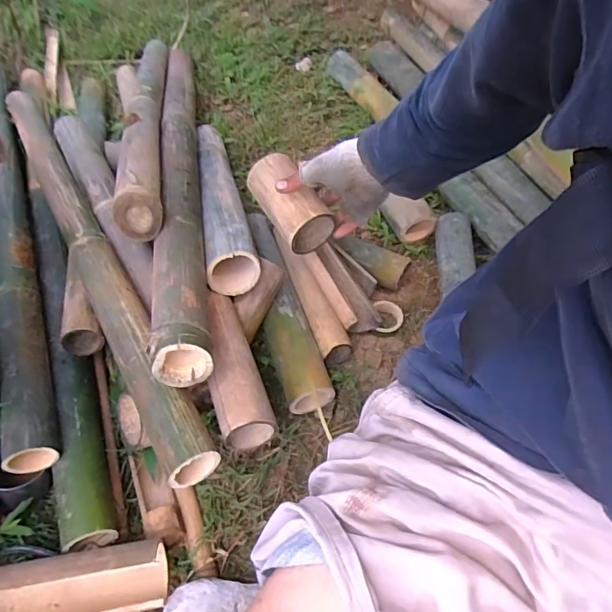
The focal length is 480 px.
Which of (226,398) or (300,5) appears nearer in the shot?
(226,398)

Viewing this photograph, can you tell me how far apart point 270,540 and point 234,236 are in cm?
40.1

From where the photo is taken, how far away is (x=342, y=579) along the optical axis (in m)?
0.329

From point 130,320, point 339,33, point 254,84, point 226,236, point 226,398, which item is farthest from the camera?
point 339,33

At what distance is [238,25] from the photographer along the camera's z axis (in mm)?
1595

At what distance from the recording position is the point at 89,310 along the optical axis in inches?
26.40

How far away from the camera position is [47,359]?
647 mm

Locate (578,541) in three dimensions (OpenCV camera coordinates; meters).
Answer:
(0.192, 0.166, 0.337)

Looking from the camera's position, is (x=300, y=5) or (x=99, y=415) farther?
(x=300, y=5)

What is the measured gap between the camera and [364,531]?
1.166 feet

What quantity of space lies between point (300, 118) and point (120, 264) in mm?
698

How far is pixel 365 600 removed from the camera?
324mm

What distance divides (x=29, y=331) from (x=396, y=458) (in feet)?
1.741

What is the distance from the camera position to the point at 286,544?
0.371 m

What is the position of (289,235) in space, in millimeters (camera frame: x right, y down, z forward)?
(-22, -96, 648)

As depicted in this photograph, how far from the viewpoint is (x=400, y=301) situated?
2.714 feet

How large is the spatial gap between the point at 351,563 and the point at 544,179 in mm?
755

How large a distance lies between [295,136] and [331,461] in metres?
0.909

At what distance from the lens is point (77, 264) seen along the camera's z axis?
69.8 cm

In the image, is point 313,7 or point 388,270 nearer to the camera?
point 388,270

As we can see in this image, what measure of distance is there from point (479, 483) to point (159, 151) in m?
0.709

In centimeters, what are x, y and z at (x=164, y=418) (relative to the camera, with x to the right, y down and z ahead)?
(-14.9, 11.9, 50.1)

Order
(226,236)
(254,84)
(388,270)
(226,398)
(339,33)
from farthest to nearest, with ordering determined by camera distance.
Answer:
(339,33) → (254,84) → (388,270) → (226,236) → (226,398)
